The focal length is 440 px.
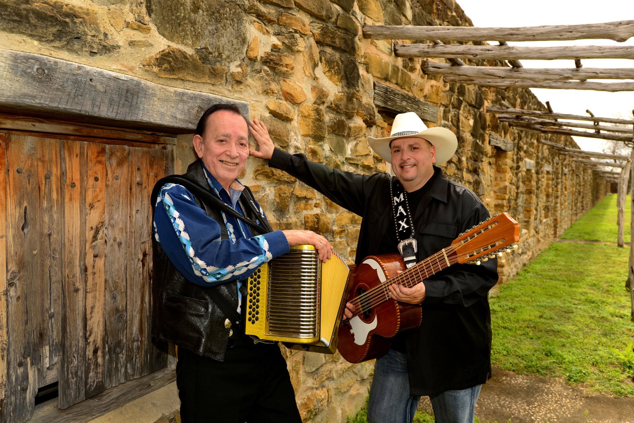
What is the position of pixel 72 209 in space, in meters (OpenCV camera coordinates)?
(-1.14, -0.01, 2.06)

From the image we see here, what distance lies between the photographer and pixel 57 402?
2092 mm

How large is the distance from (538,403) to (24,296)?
428 centimetres

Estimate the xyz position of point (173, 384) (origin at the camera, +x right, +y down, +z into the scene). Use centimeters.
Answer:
(-80, 96, 248)

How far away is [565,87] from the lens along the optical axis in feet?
16.7

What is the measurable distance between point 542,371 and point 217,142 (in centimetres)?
448

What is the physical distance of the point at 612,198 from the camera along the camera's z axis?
4869 cm

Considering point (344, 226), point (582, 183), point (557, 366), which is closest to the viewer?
point (344, 226)

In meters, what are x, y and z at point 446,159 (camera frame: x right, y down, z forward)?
(0.85, -0.34, 2.91)

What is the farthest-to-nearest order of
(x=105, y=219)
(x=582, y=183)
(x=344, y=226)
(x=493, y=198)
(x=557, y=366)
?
(x=582, y=183) > (x=493, y=198) > (x=557, y=366) > (x=344, y=226) > (x=105, y=219)

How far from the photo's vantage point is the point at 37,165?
192 centimetres

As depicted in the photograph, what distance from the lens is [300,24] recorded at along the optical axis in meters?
2.88

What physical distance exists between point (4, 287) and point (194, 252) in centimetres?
83

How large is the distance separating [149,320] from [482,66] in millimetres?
5727

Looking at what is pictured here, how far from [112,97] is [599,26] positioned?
11.5 ft

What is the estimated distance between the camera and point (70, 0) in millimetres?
1750

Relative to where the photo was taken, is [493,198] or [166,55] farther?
[493,198]

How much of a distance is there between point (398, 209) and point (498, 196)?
20.3 ft

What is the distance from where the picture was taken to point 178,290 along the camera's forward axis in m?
1.96

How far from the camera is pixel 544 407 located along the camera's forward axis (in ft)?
13.4

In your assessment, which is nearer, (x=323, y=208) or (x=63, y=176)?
(x=63, y=176)

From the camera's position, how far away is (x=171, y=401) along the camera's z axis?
237 centimetres

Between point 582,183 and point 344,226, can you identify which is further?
point 582,183
